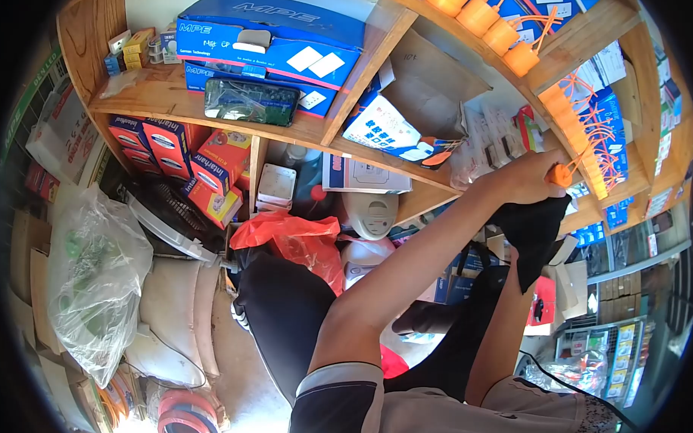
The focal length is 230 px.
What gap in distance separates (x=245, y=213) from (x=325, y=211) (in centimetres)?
28.0

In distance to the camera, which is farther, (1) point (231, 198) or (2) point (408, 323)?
(2) point (408, 323)

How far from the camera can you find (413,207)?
75.6cm

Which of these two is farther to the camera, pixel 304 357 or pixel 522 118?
pixel 522 118

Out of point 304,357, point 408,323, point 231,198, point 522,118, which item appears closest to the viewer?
point 304,357

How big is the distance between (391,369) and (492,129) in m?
0.669

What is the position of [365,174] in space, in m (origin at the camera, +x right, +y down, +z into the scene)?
(0.048, -0.107, 0.593)

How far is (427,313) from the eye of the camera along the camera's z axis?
0.740 metres

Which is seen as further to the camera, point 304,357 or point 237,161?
point 237,161

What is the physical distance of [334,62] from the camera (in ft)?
0.950

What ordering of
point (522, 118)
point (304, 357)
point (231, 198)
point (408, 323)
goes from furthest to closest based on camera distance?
point (408, 323)
point (231, 198)
point (522, 118)
point (304, 357)

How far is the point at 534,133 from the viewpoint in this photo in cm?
44.2

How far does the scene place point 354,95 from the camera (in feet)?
0.957

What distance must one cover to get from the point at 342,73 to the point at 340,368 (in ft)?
1.256

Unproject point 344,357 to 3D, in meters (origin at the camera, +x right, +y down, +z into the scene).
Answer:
(-0.003, 0.130, 0.188)

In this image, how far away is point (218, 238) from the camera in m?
0.785

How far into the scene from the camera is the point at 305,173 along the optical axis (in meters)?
0.755

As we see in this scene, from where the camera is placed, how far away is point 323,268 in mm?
643

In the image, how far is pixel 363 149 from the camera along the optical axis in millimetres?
439

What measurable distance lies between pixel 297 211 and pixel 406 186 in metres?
0.354

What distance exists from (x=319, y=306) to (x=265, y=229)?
1.364 ft

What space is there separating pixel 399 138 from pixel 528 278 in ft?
1.028

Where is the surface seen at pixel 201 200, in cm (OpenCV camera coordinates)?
(-43.6, -4.7, 60.2)
